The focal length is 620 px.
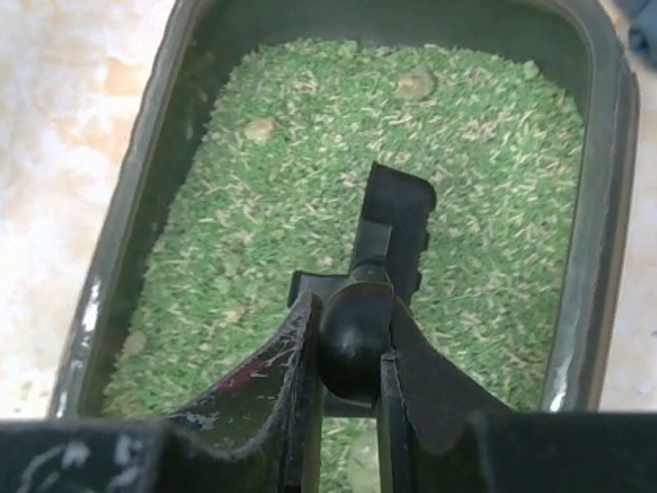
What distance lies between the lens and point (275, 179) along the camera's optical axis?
1.225 feet

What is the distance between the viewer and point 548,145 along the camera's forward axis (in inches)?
13.38

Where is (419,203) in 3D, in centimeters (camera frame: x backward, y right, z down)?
(-22.5, 3.4, -1.6)

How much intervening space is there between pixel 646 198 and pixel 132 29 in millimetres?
360

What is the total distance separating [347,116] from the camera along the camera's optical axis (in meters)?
0.371

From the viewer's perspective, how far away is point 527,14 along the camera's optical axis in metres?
0.293

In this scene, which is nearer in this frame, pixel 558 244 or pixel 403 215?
pixel 403 215

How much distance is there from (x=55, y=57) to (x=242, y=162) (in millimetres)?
179

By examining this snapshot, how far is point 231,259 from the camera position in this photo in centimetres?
36.5

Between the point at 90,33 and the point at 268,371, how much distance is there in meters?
0.417

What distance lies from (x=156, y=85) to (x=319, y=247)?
4.79 inches

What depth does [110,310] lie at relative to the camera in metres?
0.329

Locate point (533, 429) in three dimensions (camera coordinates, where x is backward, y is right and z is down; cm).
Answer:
(-3.4, 1.2, 1.0)

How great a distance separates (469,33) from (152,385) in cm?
27.3

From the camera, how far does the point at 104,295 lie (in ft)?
1.014

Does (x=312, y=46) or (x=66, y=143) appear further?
(x=66, y=143)

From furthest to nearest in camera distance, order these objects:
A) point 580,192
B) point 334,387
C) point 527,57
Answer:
point 527,57 > point 580,192 > point 334,387

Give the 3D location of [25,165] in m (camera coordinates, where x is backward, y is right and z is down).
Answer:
(-0.432, -0.207, -0.056)

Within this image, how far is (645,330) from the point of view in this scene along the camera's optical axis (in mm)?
337

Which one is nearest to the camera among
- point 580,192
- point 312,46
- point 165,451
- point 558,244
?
point 165,451

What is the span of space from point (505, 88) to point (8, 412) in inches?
14.45

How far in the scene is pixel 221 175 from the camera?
0.375 m

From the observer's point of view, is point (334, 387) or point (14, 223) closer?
point (334, 387)
